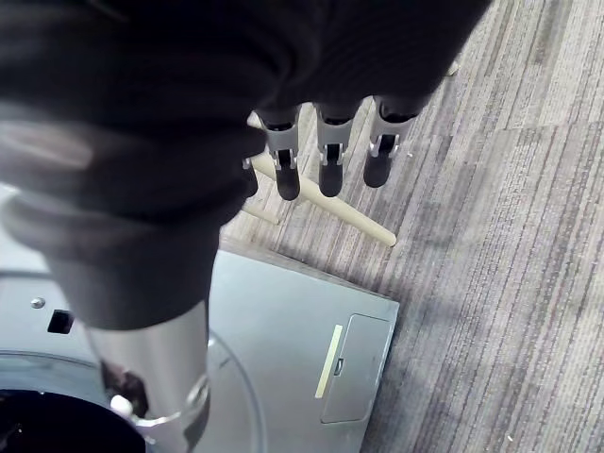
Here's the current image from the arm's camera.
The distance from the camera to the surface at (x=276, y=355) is 29.0cm.
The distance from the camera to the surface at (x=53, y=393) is 19.2cm.
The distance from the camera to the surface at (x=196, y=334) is 7.2cm.
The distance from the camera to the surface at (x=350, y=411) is 36.3cm.
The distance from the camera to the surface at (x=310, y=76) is 7.2cm.
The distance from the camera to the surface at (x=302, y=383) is 31.2cm.
